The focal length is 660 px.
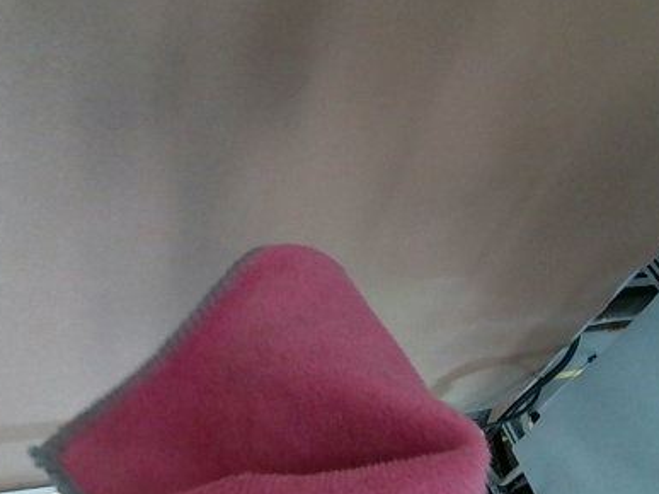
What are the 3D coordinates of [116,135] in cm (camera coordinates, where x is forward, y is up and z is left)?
(43.1, 7.1, 13.7)

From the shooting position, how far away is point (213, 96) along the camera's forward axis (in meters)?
0.434

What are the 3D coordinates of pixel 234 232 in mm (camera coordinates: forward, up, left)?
(534, 11, 77)

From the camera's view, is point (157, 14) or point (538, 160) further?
point (538, 160)

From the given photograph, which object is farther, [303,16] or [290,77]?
[290,77]

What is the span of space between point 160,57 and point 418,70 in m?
0.178

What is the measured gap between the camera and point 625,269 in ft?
2.675

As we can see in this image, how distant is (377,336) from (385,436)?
3.8 centimetres

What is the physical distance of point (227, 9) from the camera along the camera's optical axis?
0.395m

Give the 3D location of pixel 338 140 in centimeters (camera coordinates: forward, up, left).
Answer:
(49.7, 7.8, -0.6)

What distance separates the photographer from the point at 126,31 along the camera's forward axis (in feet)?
1.262

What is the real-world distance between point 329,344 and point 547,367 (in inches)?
34.72

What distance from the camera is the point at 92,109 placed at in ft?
1.355

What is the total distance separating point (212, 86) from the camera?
428mm

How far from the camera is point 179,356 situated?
0.181 meters

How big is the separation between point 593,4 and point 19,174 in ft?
1.350

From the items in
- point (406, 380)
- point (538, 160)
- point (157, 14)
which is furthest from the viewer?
point (538, 160)

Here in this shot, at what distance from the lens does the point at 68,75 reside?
15.44 inches

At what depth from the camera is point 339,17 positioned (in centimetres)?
42.1

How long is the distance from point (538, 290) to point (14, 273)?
57.0 centimetres

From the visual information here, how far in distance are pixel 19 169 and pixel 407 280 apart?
38.4 cm

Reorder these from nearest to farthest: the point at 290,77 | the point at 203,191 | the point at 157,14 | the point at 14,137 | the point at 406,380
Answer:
the point at 406,380 < the point at 157,14 < the point at 14,137 < the point at 290,77 < the point at 203,191

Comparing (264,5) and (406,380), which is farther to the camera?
(264,5)
